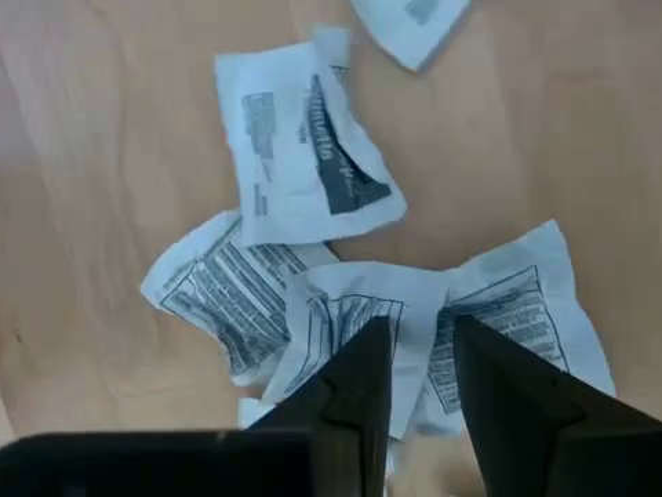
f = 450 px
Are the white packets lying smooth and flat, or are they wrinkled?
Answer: Wrinkled and crumpled
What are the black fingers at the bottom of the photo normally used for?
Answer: They are used to grip and pick up objects.
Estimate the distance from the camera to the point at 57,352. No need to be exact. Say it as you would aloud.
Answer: sixteen centimetres
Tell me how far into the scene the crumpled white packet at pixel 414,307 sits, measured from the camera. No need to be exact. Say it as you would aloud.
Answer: eleven centimetres
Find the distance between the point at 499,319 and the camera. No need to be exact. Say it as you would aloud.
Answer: ten centimetres
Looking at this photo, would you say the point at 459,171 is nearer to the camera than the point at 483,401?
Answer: no
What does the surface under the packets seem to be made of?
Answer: Light-coloured wood
